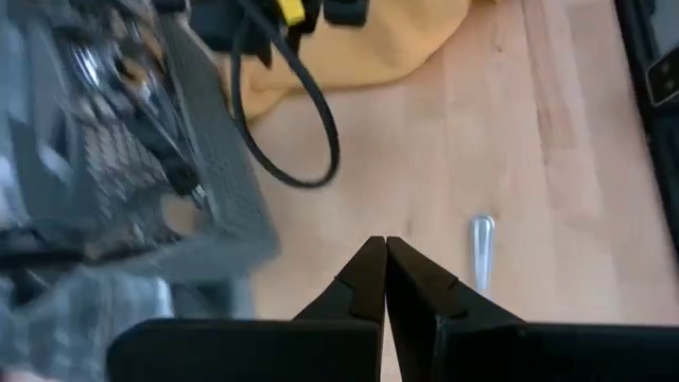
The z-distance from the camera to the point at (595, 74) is 14 inches.
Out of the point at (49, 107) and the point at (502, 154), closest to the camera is the point at (49, 107).
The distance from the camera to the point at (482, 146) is 15 inches.
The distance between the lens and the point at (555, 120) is 14 inches.
